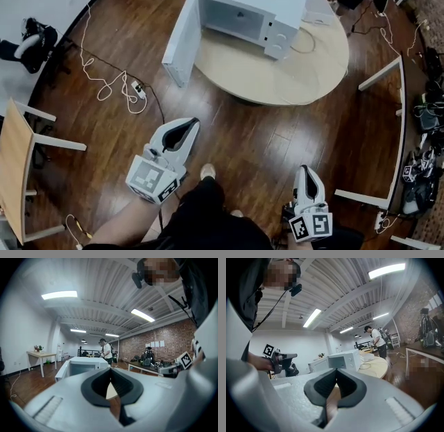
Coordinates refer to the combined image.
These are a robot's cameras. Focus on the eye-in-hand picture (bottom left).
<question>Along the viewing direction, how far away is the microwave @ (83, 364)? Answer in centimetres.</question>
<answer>Around 51.6 cm.</answer>
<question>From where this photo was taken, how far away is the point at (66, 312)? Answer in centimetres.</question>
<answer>Looks like 205.8 cm.</answer>
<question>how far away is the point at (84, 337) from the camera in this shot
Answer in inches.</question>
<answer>I'd estimate 194.6 in.</answer>
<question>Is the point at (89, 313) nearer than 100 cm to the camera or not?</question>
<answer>No</answer>
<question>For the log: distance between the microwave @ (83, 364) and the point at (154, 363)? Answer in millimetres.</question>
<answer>They're about 1554 mm apart.</answer>
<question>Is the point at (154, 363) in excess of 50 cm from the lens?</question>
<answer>Yes</answer>
